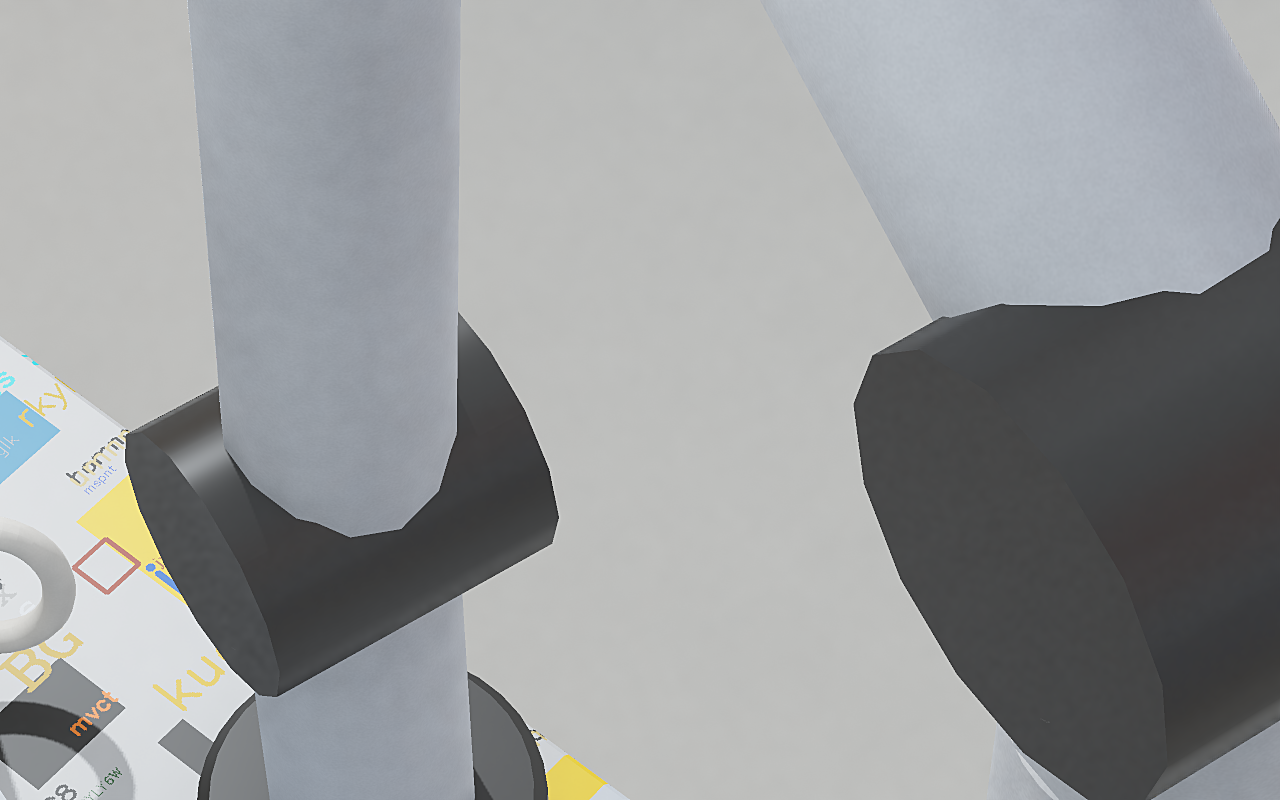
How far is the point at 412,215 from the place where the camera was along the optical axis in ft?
3.119

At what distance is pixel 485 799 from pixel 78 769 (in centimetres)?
13.3

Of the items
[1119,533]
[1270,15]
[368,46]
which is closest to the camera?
[1119,533]

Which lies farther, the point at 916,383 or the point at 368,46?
the point at 368,46

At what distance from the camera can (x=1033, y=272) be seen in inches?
24.38

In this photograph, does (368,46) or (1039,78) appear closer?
(1039,78)

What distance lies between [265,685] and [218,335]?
115 mm

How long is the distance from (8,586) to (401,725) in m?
0.212

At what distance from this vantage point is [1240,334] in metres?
0.610

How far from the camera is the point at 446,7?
2.958 ft

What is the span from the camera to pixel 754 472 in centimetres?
227.8

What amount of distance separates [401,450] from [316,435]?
0.025 meters

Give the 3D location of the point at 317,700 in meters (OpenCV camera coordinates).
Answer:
(-0.086, 0.080, 1.127)

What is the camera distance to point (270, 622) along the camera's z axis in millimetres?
1052

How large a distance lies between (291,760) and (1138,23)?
59.2 centimetres

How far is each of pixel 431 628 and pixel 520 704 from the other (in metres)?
1.081

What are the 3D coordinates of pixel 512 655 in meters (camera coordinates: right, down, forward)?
(-0.067, 0.134, 2.210)

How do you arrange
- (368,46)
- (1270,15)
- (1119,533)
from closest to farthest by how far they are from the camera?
(1119,533) → (368,46) → (1270,15)

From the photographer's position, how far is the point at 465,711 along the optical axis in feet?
3.863

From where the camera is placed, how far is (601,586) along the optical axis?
223.5 cm

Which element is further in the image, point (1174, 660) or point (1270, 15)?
point (1270, 15)

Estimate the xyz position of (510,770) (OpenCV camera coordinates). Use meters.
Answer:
(-0.038, 0.108, 1.228)

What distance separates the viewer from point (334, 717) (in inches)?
44.63
